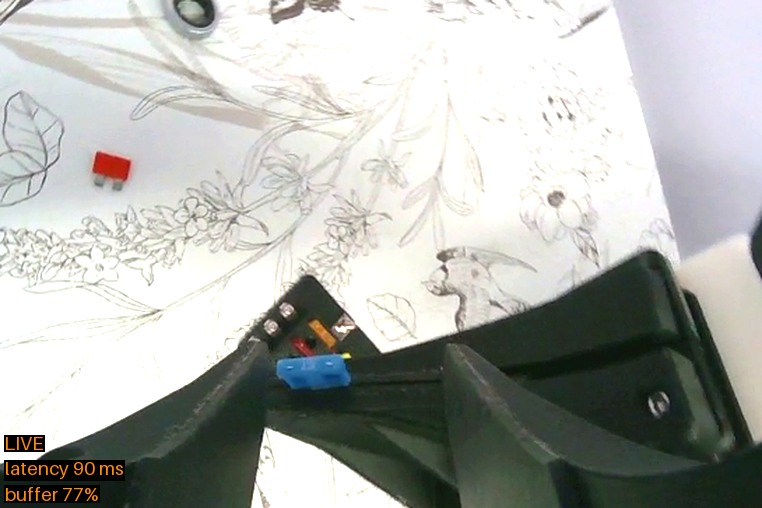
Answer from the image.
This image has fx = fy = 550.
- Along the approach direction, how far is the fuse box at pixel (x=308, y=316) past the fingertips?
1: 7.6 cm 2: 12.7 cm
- 2
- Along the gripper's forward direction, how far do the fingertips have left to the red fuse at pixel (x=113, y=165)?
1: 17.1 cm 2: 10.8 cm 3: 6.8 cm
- 1
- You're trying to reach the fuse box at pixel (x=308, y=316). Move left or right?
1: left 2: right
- 1
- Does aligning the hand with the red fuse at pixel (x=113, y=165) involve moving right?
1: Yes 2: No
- 2
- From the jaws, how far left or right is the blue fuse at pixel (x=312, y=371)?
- Left by 0.8 cm.
